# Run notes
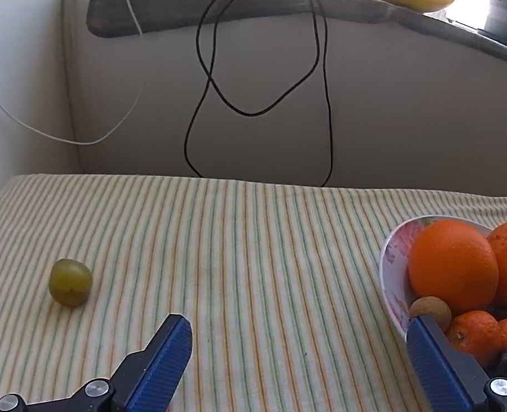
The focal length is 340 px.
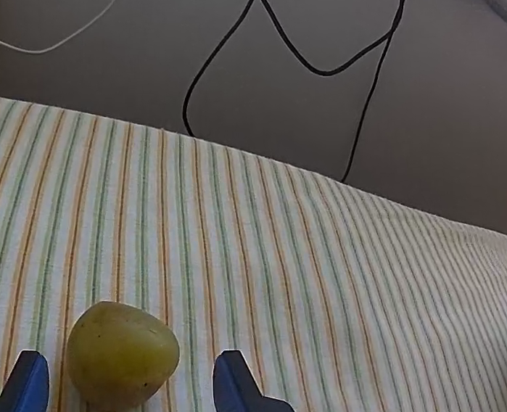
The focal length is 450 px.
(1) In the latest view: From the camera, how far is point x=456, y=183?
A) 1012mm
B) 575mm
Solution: B) 575mm
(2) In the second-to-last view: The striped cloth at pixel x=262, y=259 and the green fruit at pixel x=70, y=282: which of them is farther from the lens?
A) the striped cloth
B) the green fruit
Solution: A) the striped cloth
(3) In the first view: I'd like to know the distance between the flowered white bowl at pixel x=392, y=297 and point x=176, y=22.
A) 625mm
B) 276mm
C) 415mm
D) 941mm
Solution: C) 415mm
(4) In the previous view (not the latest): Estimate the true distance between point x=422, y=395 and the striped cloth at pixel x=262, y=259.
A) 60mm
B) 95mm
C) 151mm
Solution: C) 151mm
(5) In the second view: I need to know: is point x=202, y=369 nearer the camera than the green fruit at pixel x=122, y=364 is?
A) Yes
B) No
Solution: B) No
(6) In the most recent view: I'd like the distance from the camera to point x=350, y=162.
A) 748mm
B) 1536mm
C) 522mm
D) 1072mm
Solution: C) 522mm
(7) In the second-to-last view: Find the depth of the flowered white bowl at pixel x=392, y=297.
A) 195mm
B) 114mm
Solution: A) 195mm
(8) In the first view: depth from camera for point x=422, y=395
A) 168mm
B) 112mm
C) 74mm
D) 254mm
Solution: A) 168mm
